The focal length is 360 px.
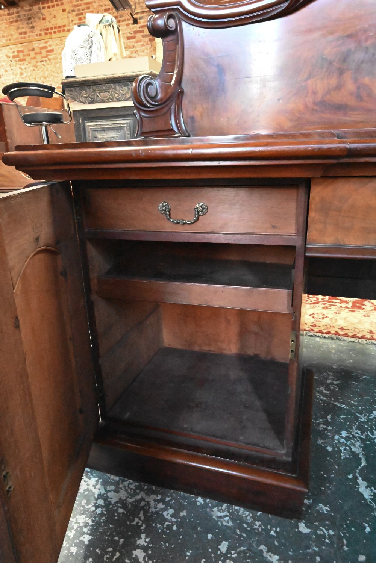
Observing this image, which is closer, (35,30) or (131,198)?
(131,198)

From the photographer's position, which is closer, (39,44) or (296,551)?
(296,551)

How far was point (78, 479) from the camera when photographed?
94 cm

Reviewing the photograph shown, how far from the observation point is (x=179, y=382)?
1.45 m

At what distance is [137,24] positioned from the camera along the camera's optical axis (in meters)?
5.50

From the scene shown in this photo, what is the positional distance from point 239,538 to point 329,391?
778 mm

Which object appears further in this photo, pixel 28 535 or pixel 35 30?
pixel 35 30

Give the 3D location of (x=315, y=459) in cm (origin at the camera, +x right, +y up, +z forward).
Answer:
(42, -59, 120)

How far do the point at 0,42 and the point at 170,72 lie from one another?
7318mm

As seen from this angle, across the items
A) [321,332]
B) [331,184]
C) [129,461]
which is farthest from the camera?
[321,332]

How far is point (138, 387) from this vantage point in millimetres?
1405

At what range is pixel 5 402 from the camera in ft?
1.88

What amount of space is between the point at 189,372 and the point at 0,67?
7.33 m

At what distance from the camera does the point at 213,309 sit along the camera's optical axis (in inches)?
64.3

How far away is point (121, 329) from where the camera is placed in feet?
4.27

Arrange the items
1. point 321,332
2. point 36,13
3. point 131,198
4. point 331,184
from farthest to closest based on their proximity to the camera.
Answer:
point 36,13 > point 321,332 > point 131,198 > point 331,184

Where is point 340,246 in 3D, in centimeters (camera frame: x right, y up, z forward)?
(35, 8, 82)

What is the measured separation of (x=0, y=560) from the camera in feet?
1.79

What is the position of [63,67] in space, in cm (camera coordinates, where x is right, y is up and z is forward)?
(-92, 158, 264)

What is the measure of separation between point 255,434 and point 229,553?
0.31 meters

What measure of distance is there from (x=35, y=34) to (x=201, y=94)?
6839 mm

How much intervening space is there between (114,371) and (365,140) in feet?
3.31

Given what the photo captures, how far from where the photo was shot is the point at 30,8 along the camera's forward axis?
20.0 ft
